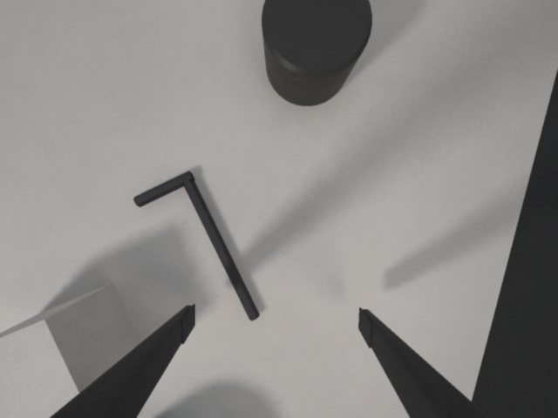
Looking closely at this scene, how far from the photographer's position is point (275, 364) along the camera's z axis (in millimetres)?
135

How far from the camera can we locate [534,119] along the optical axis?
5.07 inches

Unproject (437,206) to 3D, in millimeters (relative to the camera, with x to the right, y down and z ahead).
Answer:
(74, -1, 131)

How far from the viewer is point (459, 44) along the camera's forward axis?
12.7 centimetres

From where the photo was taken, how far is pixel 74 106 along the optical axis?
12.8 cm

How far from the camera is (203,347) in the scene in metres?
0.134

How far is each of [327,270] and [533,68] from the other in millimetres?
131

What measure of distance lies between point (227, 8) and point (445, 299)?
0.167 metres

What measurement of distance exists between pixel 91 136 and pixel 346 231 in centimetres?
12.5

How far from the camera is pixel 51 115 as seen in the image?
12.8 cm

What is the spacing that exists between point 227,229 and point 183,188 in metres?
0.028

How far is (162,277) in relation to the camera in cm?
13.2

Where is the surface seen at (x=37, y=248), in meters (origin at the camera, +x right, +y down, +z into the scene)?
(-0.113, 0.019, 0.132)

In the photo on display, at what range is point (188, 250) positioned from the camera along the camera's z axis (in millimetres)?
132
